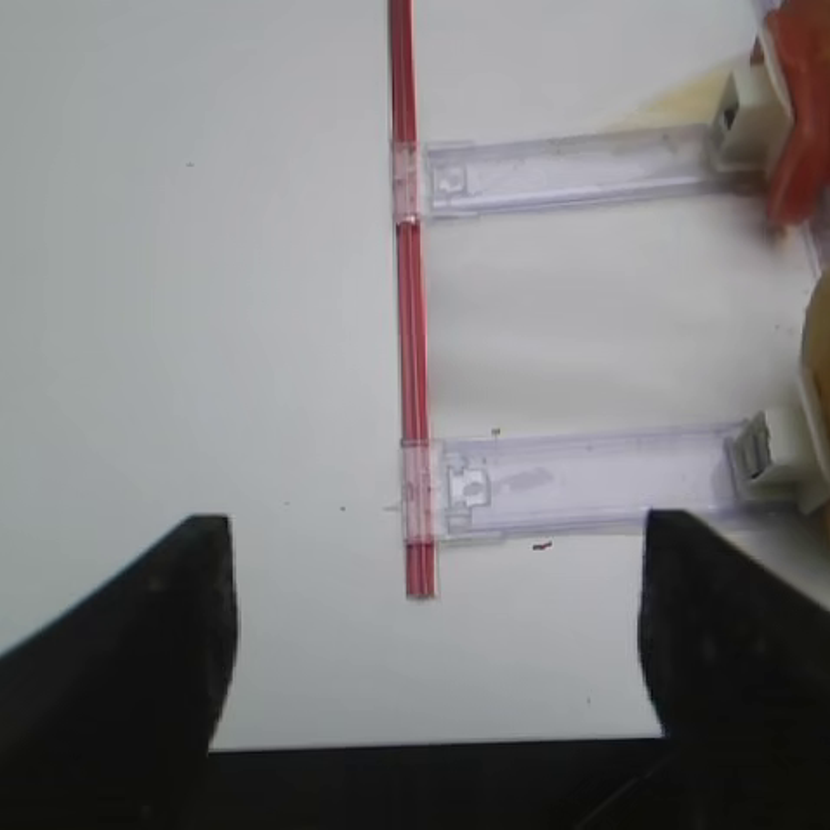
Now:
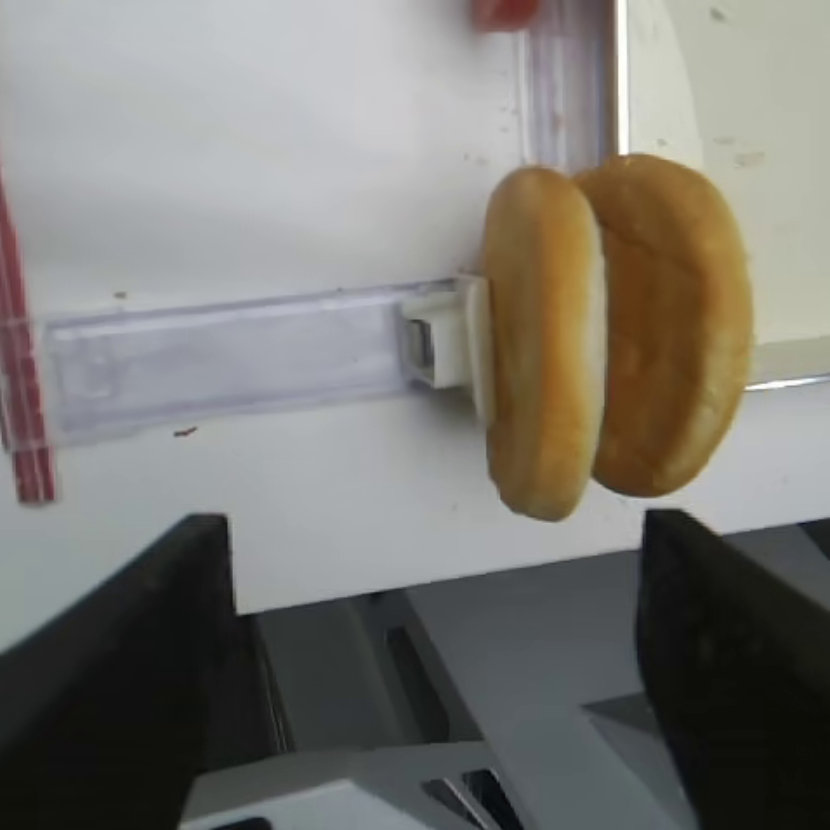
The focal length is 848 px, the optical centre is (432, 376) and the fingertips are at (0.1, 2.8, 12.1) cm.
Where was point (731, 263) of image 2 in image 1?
out of view
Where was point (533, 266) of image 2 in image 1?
out of view
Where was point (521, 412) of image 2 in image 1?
out of view
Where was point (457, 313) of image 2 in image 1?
[787, 401]
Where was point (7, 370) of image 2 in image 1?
[410, 479]
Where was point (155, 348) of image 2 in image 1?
[521, 469]
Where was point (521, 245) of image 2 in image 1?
out of view
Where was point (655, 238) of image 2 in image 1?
out of view
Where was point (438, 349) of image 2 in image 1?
[773, 432]
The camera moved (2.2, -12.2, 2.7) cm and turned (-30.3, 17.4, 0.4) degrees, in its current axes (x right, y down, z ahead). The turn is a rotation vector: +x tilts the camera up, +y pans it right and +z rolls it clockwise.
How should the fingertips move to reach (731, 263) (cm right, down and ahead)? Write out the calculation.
Match in image 1: out of view, so can't triangulate
Depth ≈ 19.2 cm
Right of the camera = (x − centre x) × depth ÷ focal length = (731 − 432) × 19.2 ÷ 848 = 6.8 cm
Down from the camera = (y − centre y) × depth ÷ focal length = (263 − 376) × 19.2 ÷ 848 = -2.6 cm
From the fingertips = (right, down, depth) − fingertips = (6.8, -2.6, 19.2) − (0.1, 2.8, 12.1) = (6.7, -5.4, 7.1) cm
Between the fingers? no
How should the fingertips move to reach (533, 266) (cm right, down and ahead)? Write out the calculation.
Match in image 1: out of view, so can't triangulate
Depth ≈ 19.6 cm
Right of the camera = (x − centre x) × depth ÷ focal length = (533 − 432) × 19.6 ÷ 848 = 2.3 cm
Down from the camera = (y − centre y) × depth ÷ focal length = (266 − 376) × 19.6 ÷ 848 = -2.5 cm
From the fingertips = (right, down, depth) − fingertips = (2.3, -2.5, 19.6) − (0.1, 2.8, 12.1) = (2.2, -5.3, 7.5) cm
Between the fingers? no
